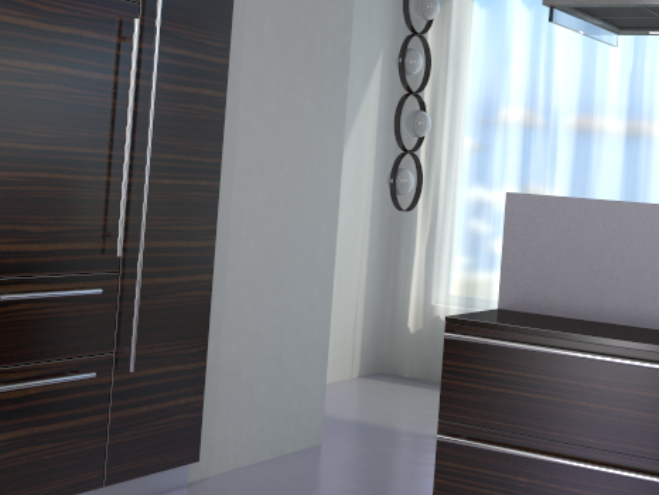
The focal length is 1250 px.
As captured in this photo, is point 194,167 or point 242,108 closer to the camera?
point 194,167

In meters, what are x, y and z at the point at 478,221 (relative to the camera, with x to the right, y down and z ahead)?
(0.95, -0.17, 8.07)

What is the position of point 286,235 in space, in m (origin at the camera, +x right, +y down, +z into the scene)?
(-0.20, -0.06, 5.75)

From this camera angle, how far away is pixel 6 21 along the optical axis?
13.2ft

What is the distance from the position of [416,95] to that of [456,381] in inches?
122

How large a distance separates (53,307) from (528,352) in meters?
1.64

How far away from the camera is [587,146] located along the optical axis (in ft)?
25.3

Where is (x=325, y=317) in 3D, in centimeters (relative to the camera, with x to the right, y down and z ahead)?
(-2, 34, 613)

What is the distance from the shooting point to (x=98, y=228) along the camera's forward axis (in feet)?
14.8

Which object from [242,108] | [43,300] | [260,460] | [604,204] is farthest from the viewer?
[260,460]

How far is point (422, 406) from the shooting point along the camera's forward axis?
742 cm

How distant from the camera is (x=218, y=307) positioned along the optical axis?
17.5 feet

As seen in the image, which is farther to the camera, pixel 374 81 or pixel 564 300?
pixel 374 81

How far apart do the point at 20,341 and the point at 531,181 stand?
4.37 metres

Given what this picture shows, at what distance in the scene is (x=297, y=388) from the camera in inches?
235

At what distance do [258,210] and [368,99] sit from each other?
2720 millimetres

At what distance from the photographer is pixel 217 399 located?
539cm

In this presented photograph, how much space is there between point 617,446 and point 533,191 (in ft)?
12.7

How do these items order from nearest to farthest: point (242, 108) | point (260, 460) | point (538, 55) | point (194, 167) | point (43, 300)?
point (43, 300)
point (194, 167)
point (242, 108)
point (260, 460)
point (538, 55)

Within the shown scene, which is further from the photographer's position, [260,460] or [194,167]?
[260,460]

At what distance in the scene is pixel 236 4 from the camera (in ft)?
17.2

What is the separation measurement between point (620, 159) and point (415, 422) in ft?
6.74

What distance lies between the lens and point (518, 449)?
14.1 ft
